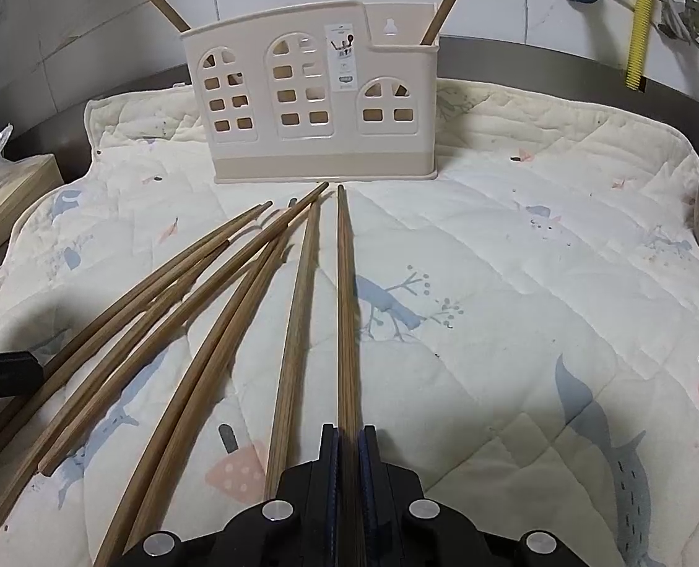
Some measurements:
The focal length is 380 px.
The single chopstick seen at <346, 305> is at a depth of 17.3 centimeters.
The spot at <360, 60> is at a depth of 23.3 centimeters.
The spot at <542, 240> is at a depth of 21.4 centimeters.
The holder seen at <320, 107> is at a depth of 26.0 centimeters.
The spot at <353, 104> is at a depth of 25.6 centimeters.
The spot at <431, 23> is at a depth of 21.0 centimeters.
